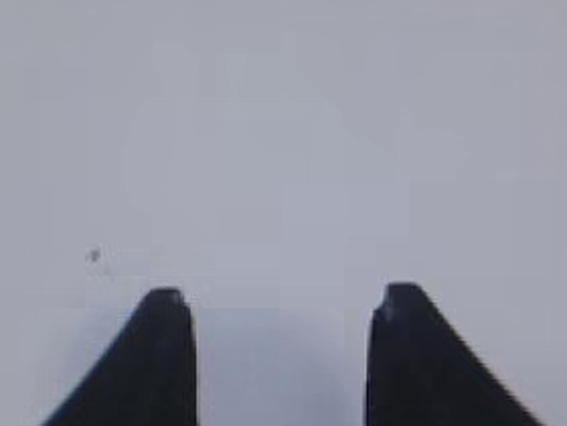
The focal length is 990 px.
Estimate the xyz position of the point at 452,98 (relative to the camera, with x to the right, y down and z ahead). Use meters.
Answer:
(0.074, -0.050, 0.429)

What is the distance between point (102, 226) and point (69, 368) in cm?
6.0

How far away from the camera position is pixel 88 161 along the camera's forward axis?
43.3 centimetres

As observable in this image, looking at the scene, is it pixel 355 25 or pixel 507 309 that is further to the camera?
pixel 355 25

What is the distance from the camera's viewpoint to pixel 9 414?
39.1 centimetres

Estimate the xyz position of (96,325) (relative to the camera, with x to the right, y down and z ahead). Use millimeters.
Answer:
(-74, 44, 402)

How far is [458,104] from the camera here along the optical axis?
42.8 centimetres

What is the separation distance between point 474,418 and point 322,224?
1.057ft

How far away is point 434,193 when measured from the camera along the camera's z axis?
41.2 cm

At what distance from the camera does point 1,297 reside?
41.0cm

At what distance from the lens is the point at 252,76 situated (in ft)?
1.454

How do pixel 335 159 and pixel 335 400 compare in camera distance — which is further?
pixel 335 159

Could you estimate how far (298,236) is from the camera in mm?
409

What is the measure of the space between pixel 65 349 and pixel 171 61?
136 mm

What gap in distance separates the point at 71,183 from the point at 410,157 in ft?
0.476

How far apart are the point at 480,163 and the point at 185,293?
0.133m

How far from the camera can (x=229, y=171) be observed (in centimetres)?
42.4

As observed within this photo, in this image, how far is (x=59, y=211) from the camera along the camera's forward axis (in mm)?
424

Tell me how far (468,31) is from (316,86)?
0.241ft

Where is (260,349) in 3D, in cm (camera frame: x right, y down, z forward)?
(-0.9, 5.2, 39.2)
